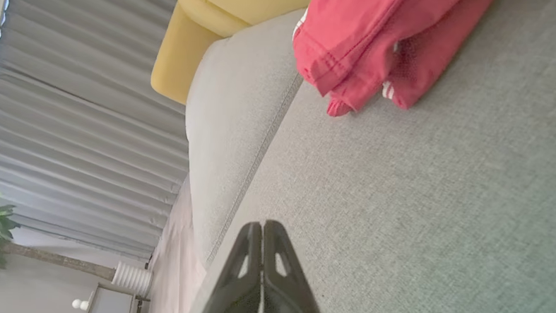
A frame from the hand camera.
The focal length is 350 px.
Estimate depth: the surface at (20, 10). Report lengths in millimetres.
About 3116 mm.

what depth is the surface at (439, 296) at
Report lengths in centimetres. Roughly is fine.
About 14 cm.

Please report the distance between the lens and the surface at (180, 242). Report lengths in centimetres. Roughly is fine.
About 273 cm.

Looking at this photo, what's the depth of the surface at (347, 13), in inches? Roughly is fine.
About 8 in.

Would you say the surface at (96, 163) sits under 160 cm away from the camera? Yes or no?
No.

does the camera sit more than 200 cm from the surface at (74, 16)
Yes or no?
Yes.

